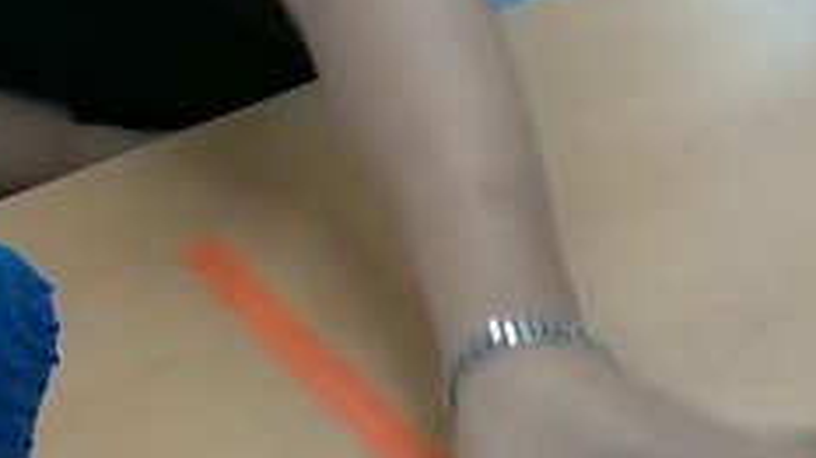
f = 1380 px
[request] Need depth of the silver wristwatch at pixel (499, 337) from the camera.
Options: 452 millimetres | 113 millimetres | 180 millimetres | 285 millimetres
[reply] 452 millimetres
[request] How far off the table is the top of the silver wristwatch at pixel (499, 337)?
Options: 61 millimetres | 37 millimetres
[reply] 61 millimetres
